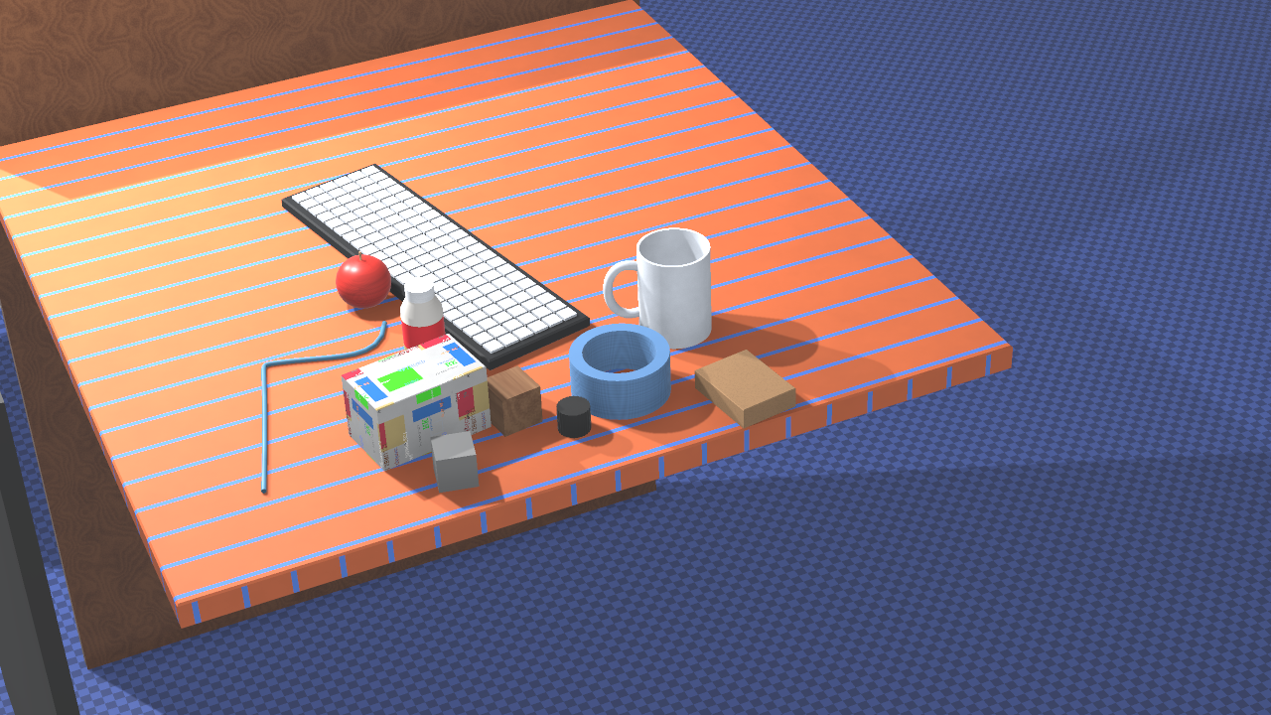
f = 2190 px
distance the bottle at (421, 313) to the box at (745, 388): 0.3 m
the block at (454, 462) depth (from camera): 2.1 m
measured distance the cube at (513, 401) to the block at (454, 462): 0.1 m
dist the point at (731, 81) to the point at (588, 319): 2.4 m
